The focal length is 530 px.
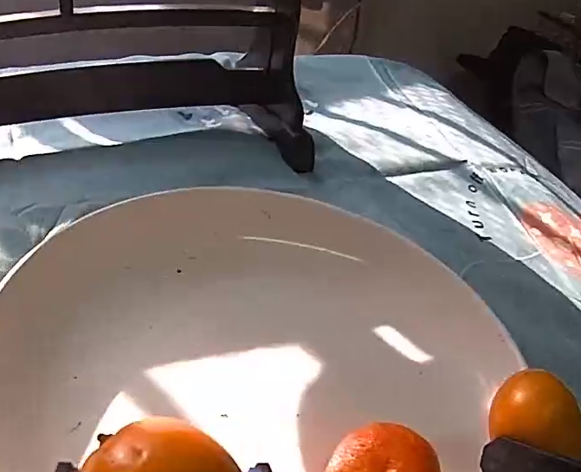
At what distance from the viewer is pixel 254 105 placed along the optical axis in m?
0.452

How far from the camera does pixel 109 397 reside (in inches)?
8.21

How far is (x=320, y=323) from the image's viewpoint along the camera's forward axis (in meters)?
0.277

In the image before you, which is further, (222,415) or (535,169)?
(535,169)

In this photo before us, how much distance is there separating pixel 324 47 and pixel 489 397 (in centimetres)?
100.0

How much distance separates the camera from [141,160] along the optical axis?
38.5 centimetres

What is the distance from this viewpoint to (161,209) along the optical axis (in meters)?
0.288

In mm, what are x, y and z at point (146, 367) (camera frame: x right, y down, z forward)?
(-64, 59, 227)

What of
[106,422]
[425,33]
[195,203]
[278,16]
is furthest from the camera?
[425,33]

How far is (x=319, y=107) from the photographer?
534mm

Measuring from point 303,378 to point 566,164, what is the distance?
0.940m

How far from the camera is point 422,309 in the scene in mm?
293

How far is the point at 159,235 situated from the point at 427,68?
1152 millimetres

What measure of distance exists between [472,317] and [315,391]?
10.0cm

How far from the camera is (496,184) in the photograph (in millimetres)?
458

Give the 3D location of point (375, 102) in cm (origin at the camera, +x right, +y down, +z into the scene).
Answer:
(9.6, -14.5, 56.3)

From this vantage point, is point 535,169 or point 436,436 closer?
point 436,436
